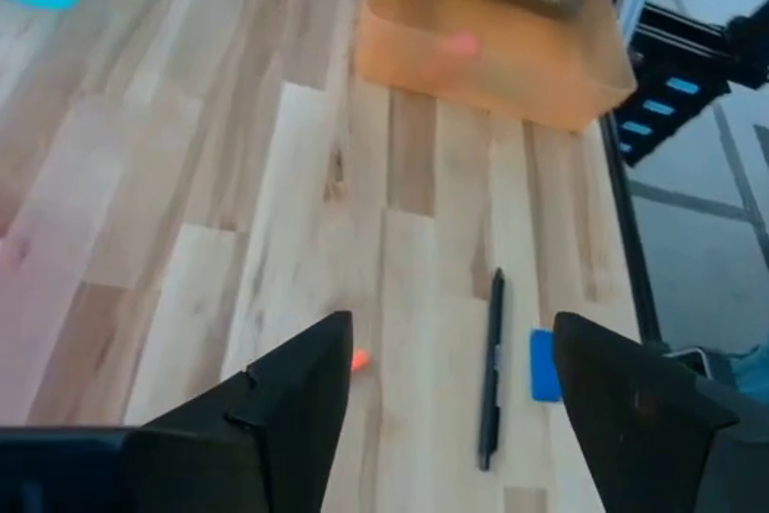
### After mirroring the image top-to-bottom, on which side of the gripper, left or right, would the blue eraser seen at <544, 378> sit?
right

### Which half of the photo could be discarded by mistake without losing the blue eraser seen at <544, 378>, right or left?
left

